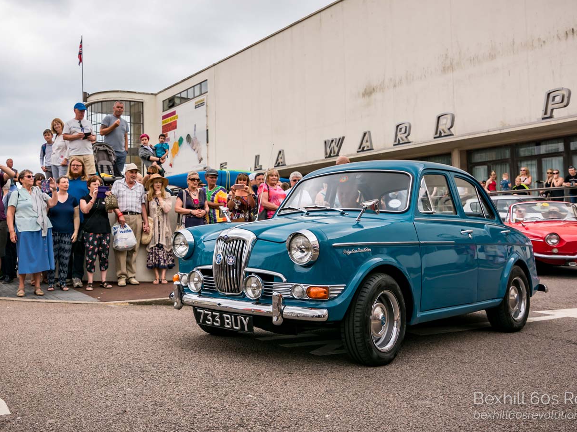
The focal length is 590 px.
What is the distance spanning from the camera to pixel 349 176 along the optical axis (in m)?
5.91

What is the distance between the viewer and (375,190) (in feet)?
18.5

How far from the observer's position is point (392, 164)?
5.82 m

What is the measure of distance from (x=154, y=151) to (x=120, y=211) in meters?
4.29

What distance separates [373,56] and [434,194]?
72.7 feet

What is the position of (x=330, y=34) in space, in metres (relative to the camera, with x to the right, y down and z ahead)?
(2.05, -9.00, 29.11)

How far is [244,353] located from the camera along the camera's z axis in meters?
5.33

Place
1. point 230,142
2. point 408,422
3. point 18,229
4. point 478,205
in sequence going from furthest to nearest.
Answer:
point 230,142 → point 18,229 → point 478,205 → point 408,422

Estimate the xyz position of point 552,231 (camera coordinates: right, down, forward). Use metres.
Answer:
(4.83, 0.29, 10.86)

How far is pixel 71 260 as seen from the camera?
1017cm

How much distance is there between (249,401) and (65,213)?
6.75 metres

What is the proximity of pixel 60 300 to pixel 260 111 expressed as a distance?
88.7 feet

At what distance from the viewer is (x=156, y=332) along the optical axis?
20.7ft

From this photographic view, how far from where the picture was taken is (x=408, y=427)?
344 cm

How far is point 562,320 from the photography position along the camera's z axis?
7.01 metres

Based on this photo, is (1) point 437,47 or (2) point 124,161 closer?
(2) point 124,161

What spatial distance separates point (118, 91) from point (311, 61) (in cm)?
2984

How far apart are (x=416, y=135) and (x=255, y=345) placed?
2064 centimetres

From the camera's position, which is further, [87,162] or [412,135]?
[412,135]

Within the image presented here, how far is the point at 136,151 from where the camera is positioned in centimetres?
5649

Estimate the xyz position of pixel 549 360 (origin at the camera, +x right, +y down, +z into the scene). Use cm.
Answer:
(225, 124, 512)

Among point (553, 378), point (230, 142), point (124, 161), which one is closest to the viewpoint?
point (553, 378)

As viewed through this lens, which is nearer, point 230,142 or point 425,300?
point 425,300
